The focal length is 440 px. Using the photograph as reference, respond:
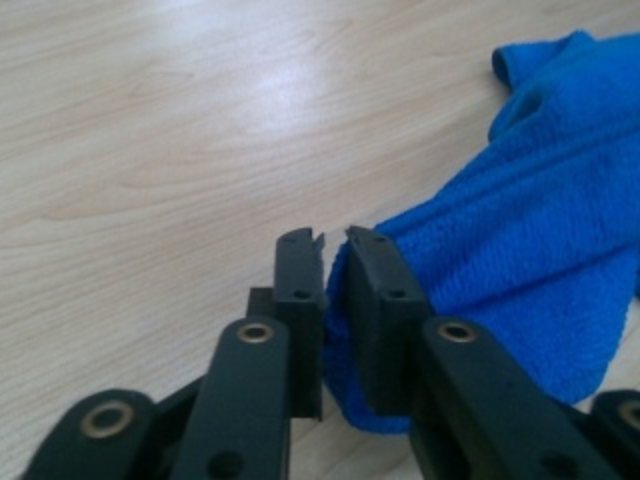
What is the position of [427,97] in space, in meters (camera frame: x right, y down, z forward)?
(0.050, -0.068, 0.210)

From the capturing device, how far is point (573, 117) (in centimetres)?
13.5

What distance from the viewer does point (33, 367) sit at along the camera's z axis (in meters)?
0.119

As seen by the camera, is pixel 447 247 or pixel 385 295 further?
pixel 447 247

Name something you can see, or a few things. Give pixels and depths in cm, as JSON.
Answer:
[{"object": "cloth", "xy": [553, 231], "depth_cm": 12.6}]

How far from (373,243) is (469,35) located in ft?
0.648

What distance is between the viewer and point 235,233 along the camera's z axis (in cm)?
15.4

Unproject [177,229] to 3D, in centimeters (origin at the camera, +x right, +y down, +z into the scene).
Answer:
(-5.2, -0.4, 15.3)

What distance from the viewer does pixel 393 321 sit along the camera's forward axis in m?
0.078

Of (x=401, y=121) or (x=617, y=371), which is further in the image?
(x=401, y=121)

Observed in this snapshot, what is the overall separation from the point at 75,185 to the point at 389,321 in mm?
139

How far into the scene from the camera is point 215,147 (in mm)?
178

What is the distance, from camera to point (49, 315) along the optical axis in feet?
0.423

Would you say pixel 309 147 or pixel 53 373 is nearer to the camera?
pixel 53 373

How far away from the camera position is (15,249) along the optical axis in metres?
0.141

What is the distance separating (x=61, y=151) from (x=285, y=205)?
0.314 feet

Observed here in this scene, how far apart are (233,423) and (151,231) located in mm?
113

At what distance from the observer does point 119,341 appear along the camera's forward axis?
127mm
